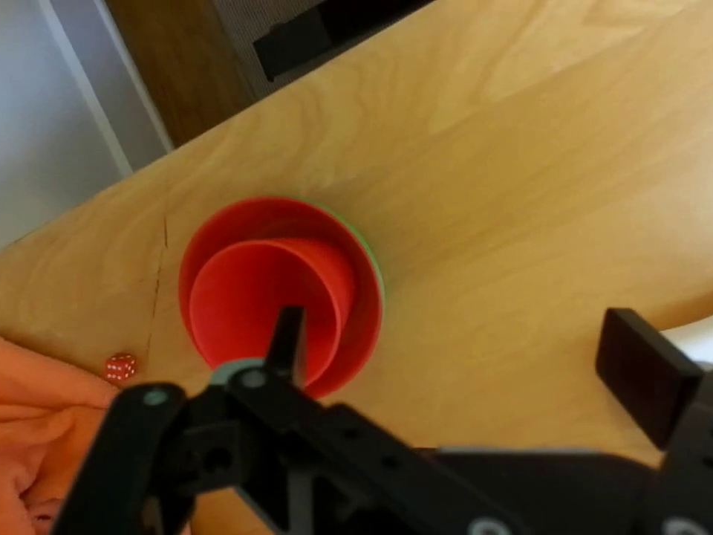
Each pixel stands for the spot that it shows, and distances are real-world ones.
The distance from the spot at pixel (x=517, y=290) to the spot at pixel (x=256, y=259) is 16.0 centimetres.
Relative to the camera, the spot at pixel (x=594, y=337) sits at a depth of 33.1 centimetres.
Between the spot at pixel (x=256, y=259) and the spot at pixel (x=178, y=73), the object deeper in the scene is the spot at pixel (x=178, y=73).
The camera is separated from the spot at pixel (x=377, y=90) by 32.8 centimetres.
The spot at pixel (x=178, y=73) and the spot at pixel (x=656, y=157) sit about 113.2 centimetres from each other.
